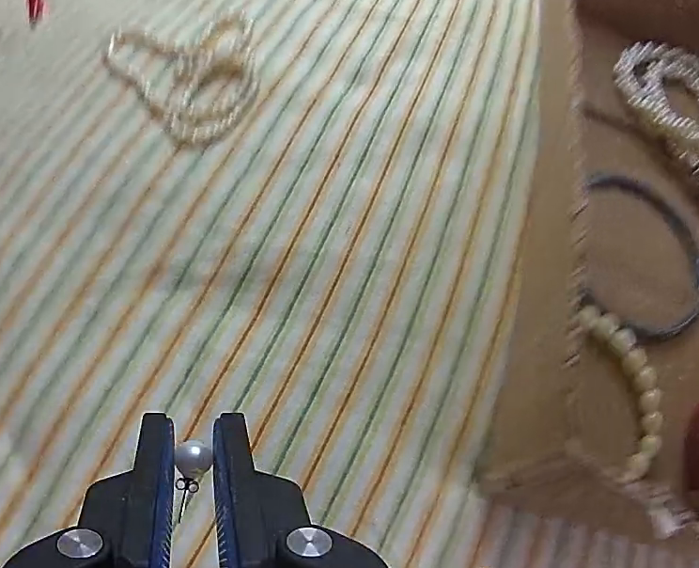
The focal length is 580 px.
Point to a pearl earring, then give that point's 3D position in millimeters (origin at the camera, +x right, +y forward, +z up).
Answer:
(193,458), at (-34, 121, -39)

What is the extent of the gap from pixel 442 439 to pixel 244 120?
13.4cm

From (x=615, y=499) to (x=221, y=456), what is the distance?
0.293 feet

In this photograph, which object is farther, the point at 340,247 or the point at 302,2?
the point at 302,2

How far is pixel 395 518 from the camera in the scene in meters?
0.156

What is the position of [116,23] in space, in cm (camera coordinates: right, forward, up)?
(-10.2, 23.3, 12.2)

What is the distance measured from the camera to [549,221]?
0.164 meters

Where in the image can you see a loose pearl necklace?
(191, 85)

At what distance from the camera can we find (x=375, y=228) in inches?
7.69

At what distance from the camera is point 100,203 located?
7.43 inches

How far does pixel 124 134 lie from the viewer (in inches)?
7.97

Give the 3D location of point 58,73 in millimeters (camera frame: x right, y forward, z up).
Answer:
(-121, 215, 93)

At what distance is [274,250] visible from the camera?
188mm

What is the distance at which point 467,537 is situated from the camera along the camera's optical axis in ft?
0.510

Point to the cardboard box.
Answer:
(552, 146)

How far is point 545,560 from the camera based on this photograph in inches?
6.07

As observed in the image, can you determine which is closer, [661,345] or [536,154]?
[661,345]

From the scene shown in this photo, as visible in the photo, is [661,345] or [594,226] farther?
[594,226]

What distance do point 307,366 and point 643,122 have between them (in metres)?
0.184

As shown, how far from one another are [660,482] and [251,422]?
0.134m
